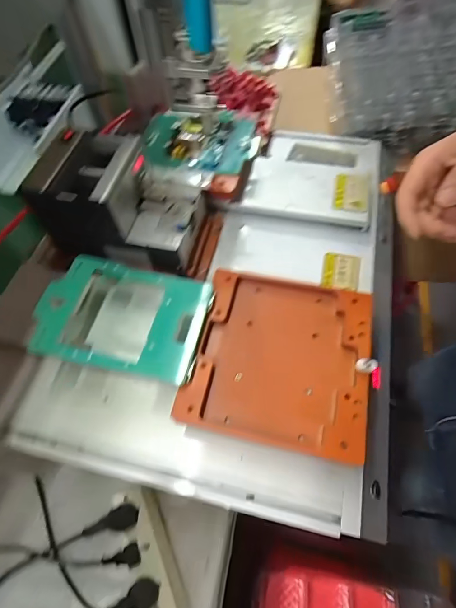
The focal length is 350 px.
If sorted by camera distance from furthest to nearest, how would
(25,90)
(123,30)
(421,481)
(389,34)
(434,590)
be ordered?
(25,90) > (389,34) > (434,590) > (421,481) > (123,30)

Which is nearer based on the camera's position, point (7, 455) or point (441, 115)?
point (7, 455)

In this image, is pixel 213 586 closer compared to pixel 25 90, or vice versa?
pixel 213 586

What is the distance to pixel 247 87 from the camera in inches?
27.59

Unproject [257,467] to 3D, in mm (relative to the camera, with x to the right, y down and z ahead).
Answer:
(34, 192, 411)

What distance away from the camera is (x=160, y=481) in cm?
39.7

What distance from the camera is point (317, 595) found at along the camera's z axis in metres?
0.684

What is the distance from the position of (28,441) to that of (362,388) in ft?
1.300

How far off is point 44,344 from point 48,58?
2.707 ft

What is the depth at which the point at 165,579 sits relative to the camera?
1.467 ft

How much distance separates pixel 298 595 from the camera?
2.281ft

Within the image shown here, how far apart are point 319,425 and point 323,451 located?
0.025 m

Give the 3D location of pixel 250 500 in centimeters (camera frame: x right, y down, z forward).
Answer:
(2.5, 21.8, 38.9)

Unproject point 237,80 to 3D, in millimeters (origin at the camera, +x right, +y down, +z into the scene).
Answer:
(20, -450, 704)

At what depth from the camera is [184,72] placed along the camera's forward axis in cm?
43.2

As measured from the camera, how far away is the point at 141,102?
69.5cm

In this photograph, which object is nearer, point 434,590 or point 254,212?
point 254,212

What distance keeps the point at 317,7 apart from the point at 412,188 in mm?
1338

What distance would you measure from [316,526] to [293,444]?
0.095 meters

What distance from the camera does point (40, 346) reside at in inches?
15.60

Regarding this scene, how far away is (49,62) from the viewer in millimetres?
862

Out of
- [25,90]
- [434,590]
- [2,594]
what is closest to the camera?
[2,594]

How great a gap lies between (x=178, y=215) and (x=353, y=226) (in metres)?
0.275
